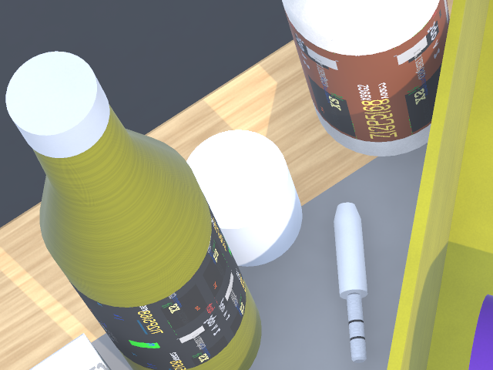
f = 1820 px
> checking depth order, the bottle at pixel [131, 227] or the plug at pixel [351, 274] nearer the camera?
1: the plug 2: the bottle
2
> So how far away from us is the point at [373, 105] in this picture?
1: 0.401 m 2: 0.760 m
2
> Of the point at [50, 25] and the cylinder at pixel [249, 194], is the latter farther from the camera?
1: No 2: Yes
1
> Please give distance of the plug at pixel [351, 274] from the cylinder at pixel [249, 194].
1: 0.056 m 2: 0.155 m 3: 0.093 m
1
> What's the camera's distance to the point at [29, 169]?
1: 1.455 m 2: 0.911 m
1
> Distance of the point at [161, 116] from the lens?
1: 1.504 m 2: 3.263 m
1
